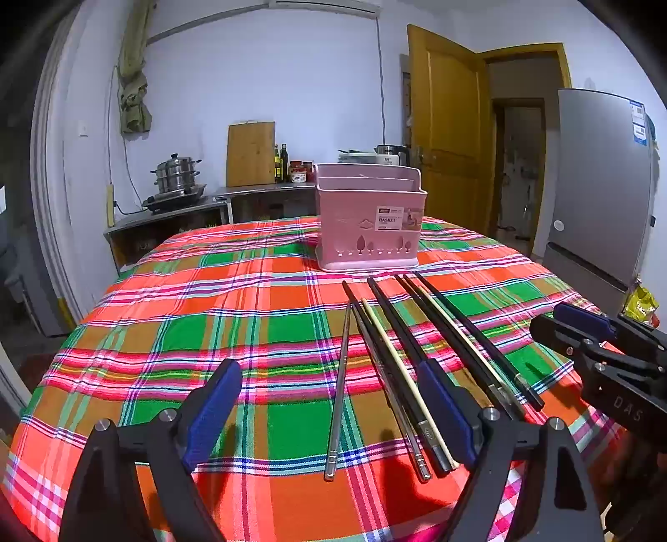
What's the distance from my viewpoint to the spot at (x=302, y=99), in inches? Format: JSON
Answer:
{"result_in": 54.4}
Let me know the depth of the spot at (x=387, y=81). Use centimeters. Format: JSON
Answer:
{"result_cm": 142.6}
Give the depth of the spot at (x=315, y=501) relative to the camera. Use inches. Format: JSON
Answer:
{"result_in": 4.0}
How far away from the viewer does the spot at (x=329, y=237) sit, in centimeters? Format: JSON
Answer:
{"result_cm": 32.9}
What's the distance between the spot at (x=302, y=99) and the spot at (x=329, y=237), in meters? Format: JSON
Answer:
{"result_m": 1.638}
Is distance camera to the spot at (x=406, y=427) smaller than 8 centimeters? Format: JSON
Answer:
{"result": false}
